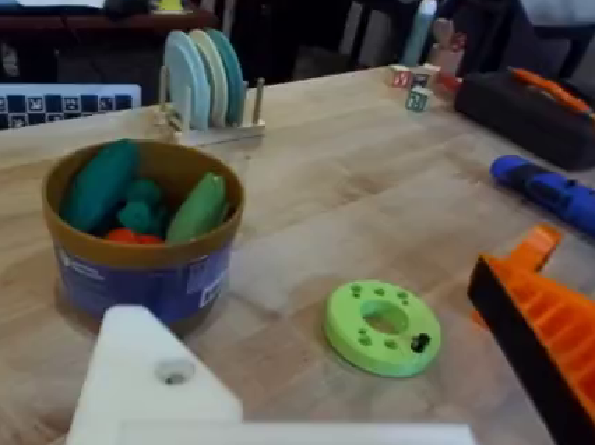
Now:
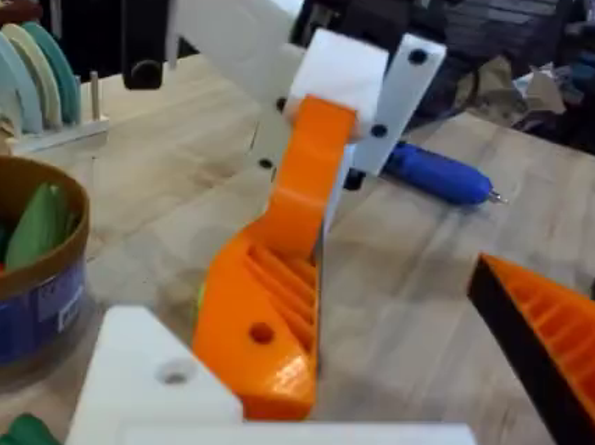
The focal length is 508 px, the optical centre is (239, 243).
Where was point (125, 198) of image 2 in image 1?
[270, 199]
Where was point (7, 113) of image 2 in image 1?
[179, 109]
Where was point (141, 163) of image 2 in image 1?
[290, 169]
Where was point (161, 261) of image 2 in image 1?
[296, 263]
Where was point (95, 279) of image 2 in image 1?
[235, 268]
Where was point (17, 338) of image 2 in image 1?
[165, 305]
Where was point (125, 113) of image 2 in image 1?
[281, 120]
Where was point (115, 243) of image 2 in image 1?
[256, 239]
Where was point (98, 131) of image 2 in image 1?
[255, 134]
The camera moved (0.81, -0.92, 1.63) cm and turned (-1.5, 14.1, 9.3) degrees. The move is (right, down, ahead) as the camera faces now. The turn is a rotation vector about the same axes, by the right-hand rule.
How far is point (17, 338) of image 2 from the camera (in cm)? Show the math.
Match in image 1: (165, 305)
Lens distortion: small
Without the rotation = (165, 305) rotated by (1.5, -14.1, -9.3) degrees = (42, 318)
Disparity in x = 42 - 17 = 25 px
Pixels from centre = 42 - 239 = -197 px
Depth = (focal length × move right - pixels from centre × move ahead) / disparity = (508 × 0.81 - (-197) × 1.63) / 25 = (411.48 - (-321.11)) / 25 = 732.59 / 25 = 29.3 cm
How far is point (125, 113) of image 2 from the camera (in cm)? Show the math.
Match in image 1: (281, 120)
Lens distortion: small
Without the rotation = (281, 120) rotated by (1.5, -14.1, -9.3) degrees = (133, 109)
Disparity in x = 133 - 125 = 8 px, too small to triangulate
Estimated depth ≈ 68.2 cm
